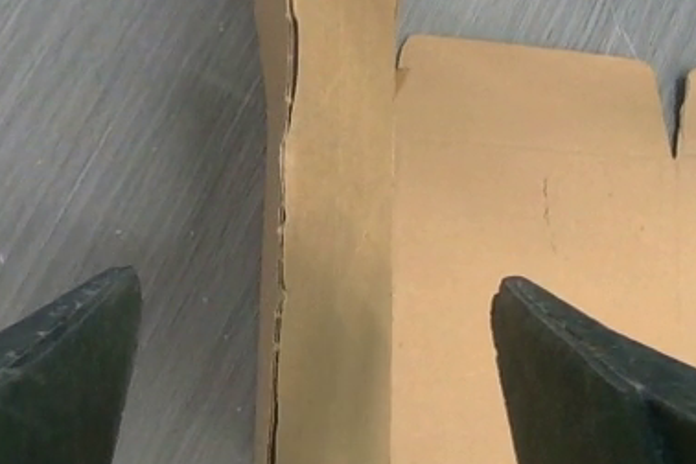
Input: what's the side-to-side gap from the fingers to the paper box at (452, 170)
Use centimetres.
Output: Looks like 7.3 centimeters right.
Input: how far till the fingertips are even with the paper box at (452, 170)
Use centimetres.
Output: 17.8 centimeters in the pointing direction.
